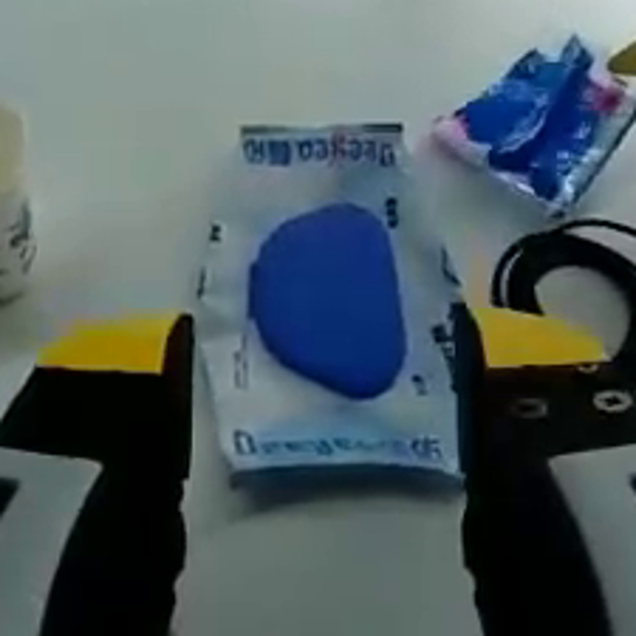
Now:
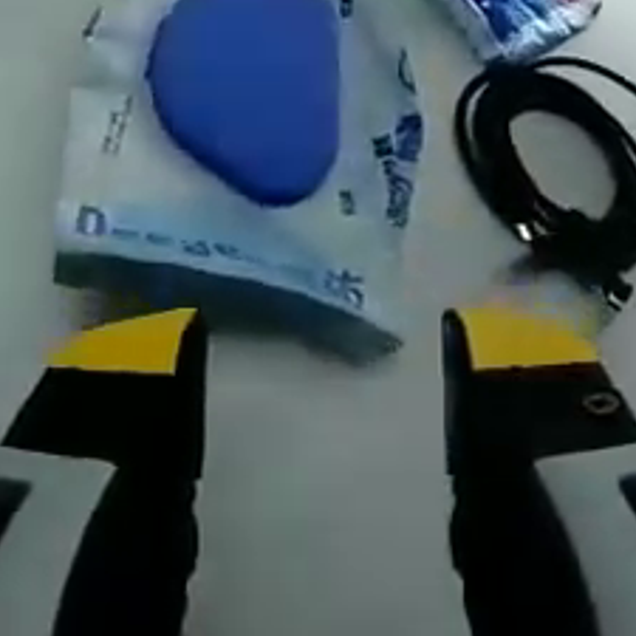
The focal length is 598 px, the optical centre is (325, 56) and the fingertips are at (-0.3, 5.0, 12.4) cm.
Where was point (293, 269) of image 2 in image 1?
[387, 443]
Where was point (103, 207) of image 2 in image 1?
[248, 429]
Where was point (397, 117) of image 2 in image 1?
[447, 306]
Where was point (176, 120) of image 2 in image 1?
[281, 346]
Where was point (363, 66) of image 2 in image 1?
[414, 270]
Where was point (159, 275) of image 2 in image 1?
[299, 473]
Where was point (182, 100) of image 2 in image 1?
[282, 330]
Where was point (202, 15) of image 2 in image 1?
[282, 254]
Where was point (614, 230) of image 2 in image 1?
[630, 356]
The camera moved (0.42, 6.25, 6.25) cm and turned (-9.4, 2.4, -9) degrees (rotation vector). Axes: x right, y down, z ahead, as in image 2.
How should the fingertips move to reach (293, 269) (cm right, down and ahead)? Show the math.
In image 1: (387, 443)
Lens distortion: too large to triangulate
Depth ≈ 17.1 cm
Right of the camera ≈ -1.0 cm
Down from the camera ≈ 6.4 cm
Offset = (right, down, depth) - fingertips = (-1.0, 6.4, 17.1) - (-0.3, 5.0, 12.4) = (-0.7, 1.4, 4.7) cm
Would closing now pinch that exact spot? no
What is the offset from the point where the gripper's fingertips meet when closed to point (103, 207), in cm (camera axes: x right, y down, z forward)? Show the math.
In image 1: (248, 429)
Lens distortion: too large to triangulate
Depth ≈ 15.6 cm
Right of the camera ≈ -6.3 cm
Down from the camera ≈ 4.3 cm
Offset = (right, down, depth) - fingertips = (-6.3, 4.3, 15.6) - (-0.3, 5.0, 12.4) = (-6.0, -0.7, 3.2) cm
Would closing now pinch that exact spot? no
